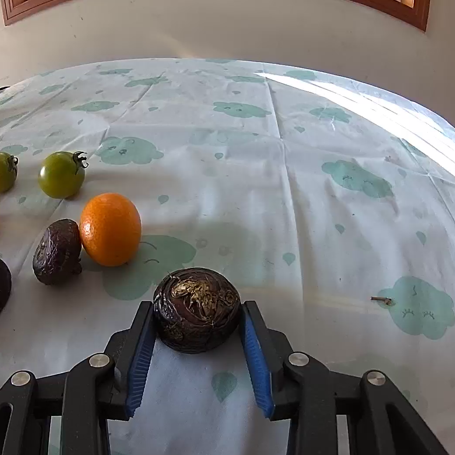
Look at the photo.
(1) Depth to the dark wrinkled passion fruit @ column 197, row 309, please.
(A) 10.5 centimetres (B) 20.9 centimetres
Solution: (A) 10.5 centimetres
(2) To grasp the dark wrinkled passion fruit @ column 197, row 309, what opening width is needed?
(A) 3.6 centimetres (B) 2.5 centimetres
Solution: (A) 3.6 centimetres
